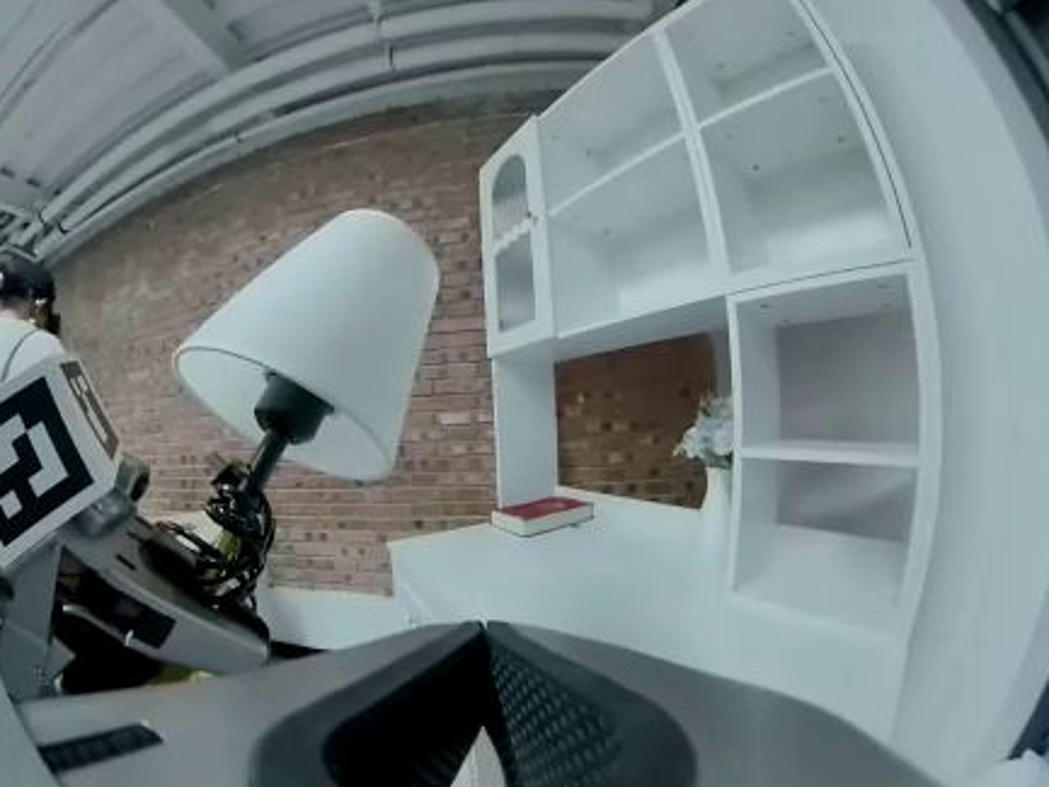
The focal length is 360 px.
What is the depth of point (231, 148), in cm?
130.8
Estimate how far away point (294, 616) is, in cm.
147.8
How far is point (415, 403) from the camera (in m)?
1.366
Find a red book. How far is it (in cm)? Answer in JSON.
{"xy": [534, 516], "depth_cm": 96.9}
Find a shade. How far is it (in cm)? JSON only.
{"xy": [299, 320], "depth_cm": 16.9}
